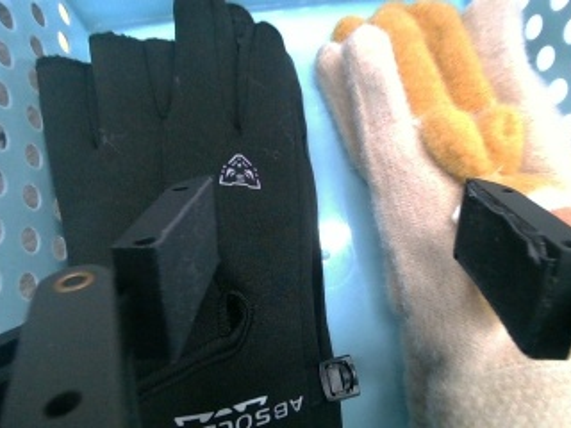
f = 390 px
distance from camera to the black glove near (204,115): 147 mm
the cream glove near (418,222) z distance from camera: 127 mm
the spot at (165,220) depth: 83 mm
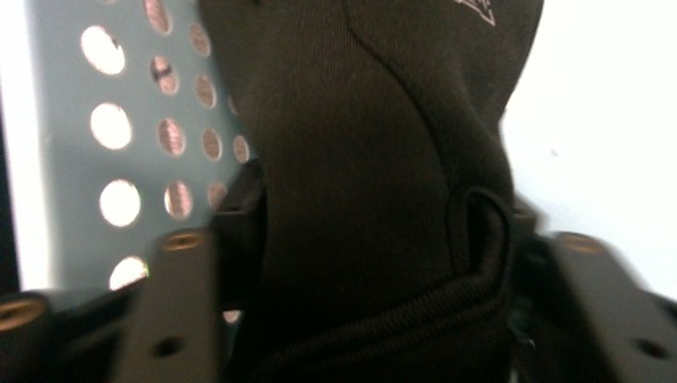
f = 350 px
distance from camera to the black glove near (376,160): 72 mm
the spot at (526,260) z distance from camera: 74 mm
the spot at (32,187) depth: 59 mm
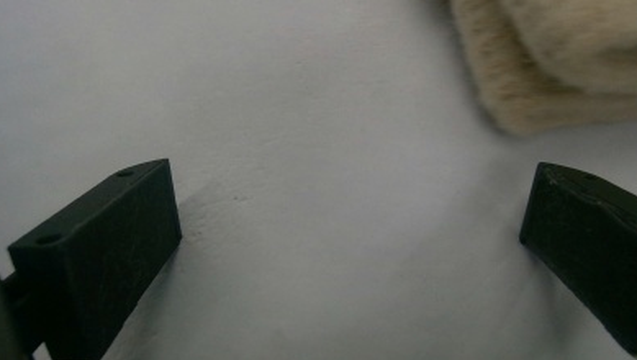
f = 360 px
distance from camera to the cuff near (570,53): 86 mm
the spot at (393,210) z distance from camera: 101 mm
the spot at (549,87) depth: 100 mm
